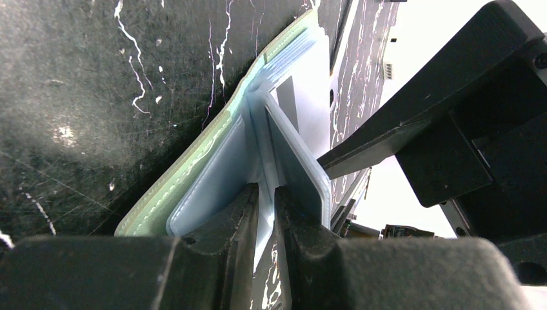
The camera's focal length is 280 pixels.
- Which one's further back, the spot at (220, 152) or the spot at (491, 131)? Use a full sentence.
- In terms of distance to the camera, between the spot at (220, 152) and the spot at (491, 131) the larger belongs to the spot at (491, 131).
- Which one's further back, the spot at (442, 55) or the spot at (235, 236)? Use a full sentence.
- In terms of distance to the camera, between the spot at (442, 55) and the spot at (235, 236) the larger belongs to the spot at (442, 55).
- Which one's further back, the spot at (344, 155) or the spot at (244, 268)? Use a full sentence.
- In terms of distance to the camera, between the spot at (344, 155) and the spot at (244, 268) the larger belongs to the spot at (344, 155).
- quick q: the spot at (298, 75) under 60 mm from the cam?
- no
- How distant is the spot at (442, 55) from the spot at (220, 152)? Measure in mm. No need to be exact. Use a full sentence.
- The actual distance between the spot at (220, 152) and the spot at (442, 55) is close to 104 mm.
